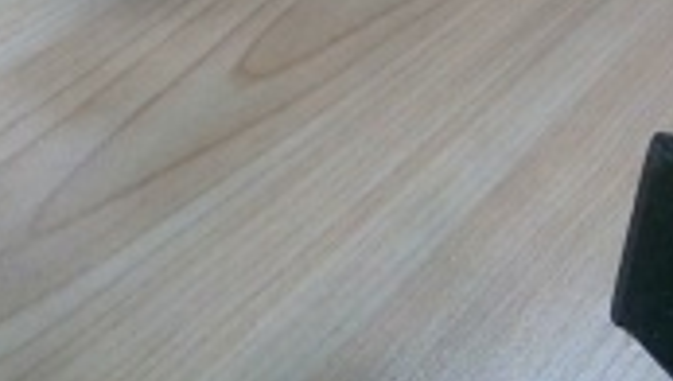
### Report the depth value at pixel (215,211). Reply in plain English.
The z-distance from the camera to pixel (215,211) is 14.0 centimetres.

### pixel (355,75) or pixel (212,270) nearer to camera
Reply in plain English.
Of pixel (355,75) and pixel (212,270), the lower depth value goes to pixel (212,270).

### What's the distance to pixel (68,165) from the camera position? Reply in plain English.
The scene depth at pixel (68,165) is 13.6 centimetres.

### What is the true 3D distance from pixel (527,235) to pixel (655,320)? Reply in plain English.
The direct distance between pixel (527,235) and pixel (655,320) works out to 6.2 centimetres.

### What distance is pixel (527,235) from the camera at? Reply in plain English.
Pixel (527,235) has a depth from the camera of 15.8 centimetres.

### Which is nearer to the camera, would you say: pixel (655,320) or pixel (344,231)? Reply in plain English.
Looking at pixel (655,320) and pixel (344,231), the camera sits closer to pixel (655,320).

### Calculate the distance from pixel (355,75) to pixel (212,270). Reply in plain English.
A straight line from pixel (355,75) to pixel (212,270) would be 5.1 centimetres long.

